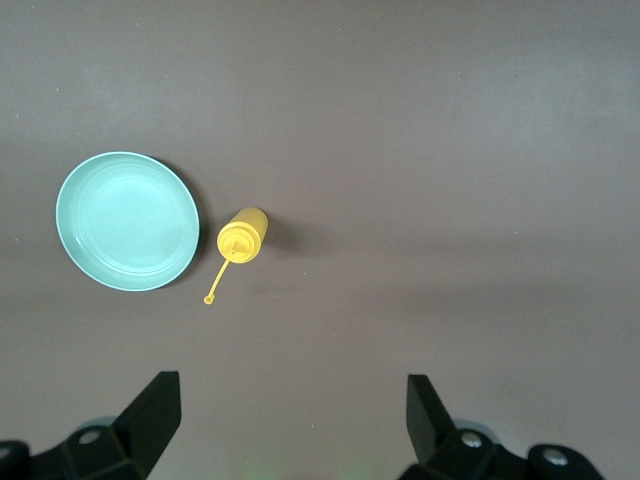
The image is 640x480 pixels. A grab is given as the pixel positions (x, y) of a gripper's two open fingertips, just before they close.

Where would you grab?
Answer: [[207, 222], [263, 268]]

